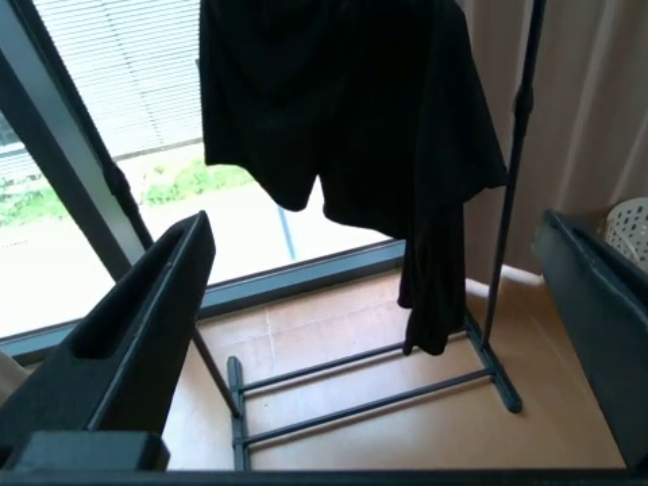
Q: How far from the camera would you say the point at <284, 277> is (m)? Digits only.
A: 1.643
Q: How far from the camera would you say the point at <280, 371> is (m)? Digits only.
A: 1.414
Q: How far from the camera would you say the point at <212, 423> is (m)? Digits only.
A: 1.336
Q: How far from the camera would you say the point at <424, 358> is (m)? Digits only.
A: 1.367
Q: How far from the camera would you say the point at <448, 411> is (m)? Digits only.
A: 1.214
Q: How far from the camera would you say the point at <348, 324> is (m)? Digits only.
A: 1.522
